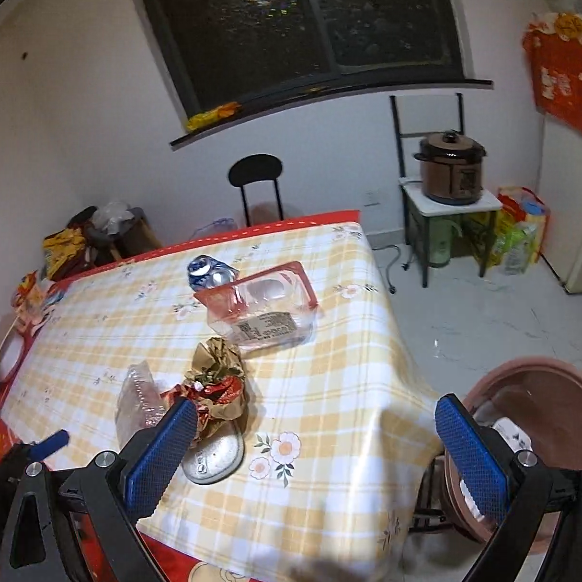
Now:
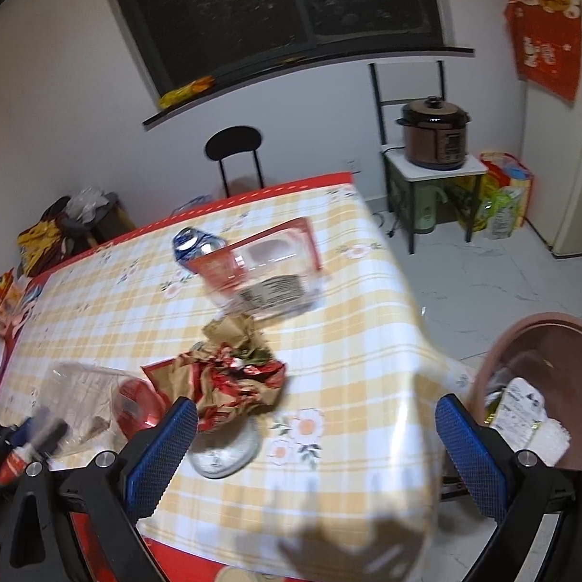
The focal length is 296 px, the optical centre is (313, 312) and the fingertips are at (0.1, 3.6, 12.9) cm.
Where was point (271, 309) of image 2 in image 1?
[267, 340]
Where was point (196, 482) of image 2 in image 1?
[185, 486]
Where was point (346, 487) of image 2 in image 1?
[309, 505]
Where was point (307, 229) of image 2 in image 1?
[300, 271]
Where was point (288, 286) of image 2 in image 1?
[282, 321]
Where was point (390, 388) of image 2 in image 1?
[359, 422]
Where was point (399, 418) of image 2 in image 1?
[363, 449]
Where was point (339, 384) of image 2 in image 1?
[317, 413]
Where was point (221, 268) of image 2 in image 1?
[223, 300]
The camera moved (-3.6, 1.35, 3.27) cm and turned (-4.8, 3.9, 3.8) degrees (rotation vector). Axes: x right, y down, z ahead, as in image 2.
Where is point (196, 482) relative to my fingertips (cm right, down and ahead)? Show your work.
Same point in image 1: (185, 486)
Lens distortion: too large to triangulate
Estimated depth ≈ 26.6 cm
Right of the camera ≈ -12.9 cm
Down from the camera ≈ 18.6 cm
Offset = (right, down, depth) - fingertips = (-12.9, 18.6, 26.6) - (0.1, 3.6, 12.9) = (-13.0, 15.0, 13.7) cm
Between the fingers? no
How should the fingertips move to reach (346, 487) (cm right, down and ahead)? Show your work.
Same point in image 1: (309, 505)
Lens distortion: noticeable, but triangulation still works here
With the camera's turn undone = (309, 505) rotated by (4.8, -3.9, -3.8) degrees = (301, 472)
Shift in x = 301 - 346 = -45 px
Pixels from centre = 301 - 313 = -12 px
Depth = (focal length × move right - pixels from centre × move ahead) / shift = (296 × (-3.6) - (-12) × 3.27) / (-45) = (-1065.6 - (-39.24)) / (-45) = -1026.36 / (-45) = 22.8 cm
Right of the camera ≈ 2.9 cm
Down from the camera ≈ 15.4 cm
Offset = (right, down, depth) - fingertips = (2.9, 15.4, 22.8) - (0.1, 3.6, 12.9) = (2.8, 11.8, 9.9) cm
Between the fingers? no
